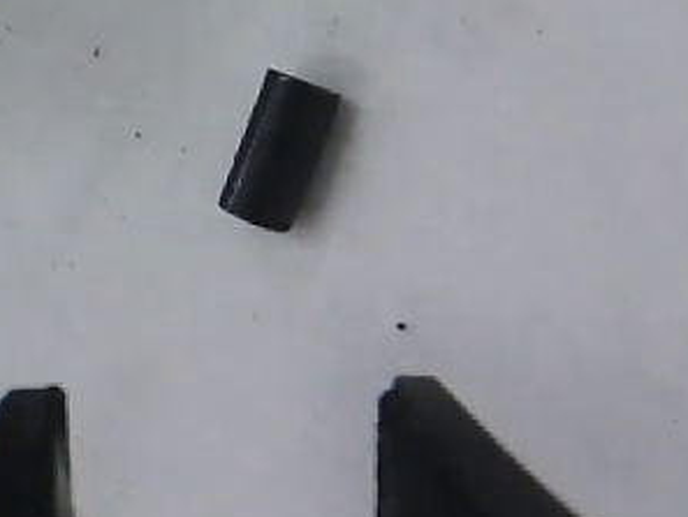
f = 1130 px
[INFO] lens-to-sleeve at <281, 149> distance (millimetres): 254
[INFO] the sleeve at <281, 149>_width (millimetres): 19
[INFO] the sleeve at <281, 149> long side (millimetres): 34
